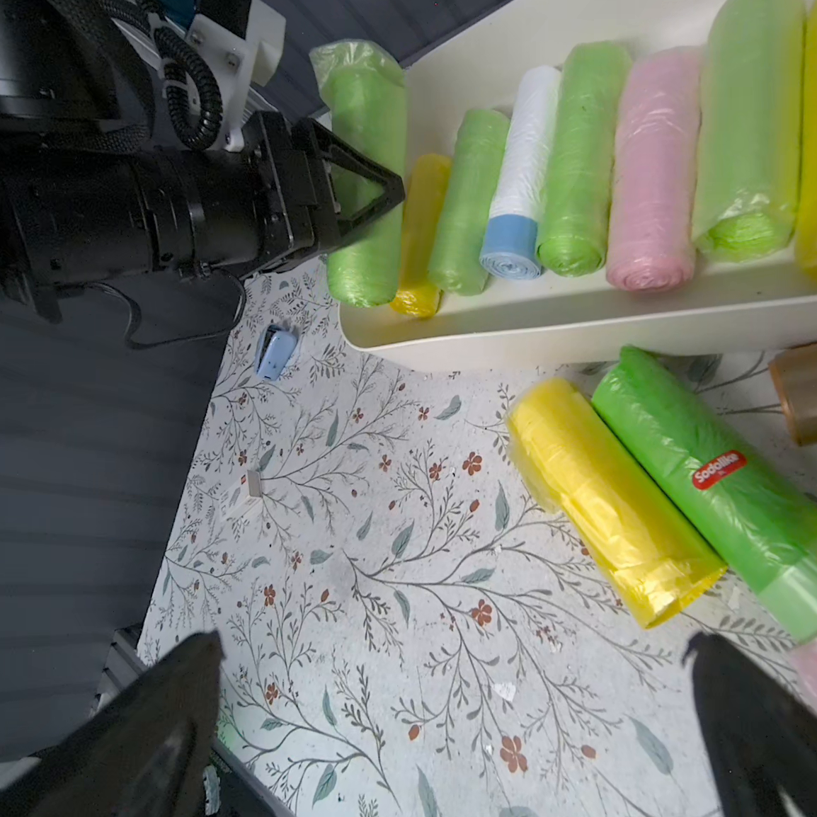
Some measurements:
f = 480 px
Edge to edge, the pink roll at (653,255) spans five centimetres.
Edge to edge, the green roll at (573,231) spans four centimetres.
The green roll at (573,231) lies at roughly thirty centimetres from the camera.
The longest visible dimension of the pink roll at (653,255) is fourteen centimetres.
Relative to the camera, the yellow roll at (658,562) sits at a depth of twenty-two centimetres.
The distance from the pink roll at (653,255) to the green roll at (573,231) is five centimetres.
